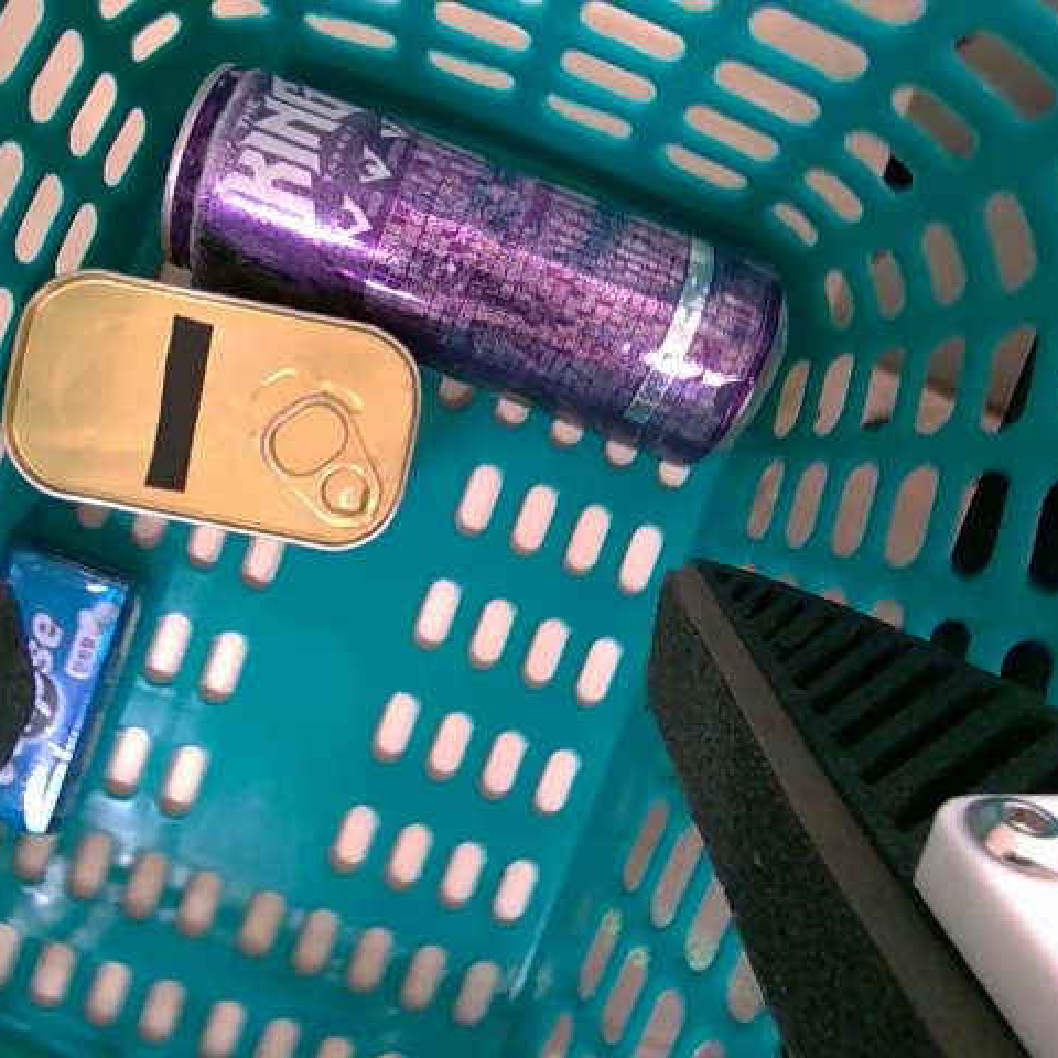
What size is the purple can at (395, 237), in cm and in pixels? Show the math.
True size: about 15.1 cm
Opposite edges: (173, 157), (766, 372)
Size in pixels = sqrt((766 - 173)^2 + (372 - 157)^2) = 631 px
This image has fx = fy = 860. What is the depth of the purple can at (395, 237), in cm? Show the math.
Distance = focal length * true size / size in pixels = 860 * 15.1 / 631 = 20.6 cm
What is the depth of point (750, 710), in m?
0.09
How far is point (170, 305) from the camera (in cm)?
21.1
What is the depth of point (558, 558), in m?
0.27
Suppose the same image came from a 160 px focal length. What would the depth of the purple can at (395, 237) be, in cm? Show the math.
Distance = focal length * true size / size in pixels = 160 * 15.1 / 631 = 3.8 cm
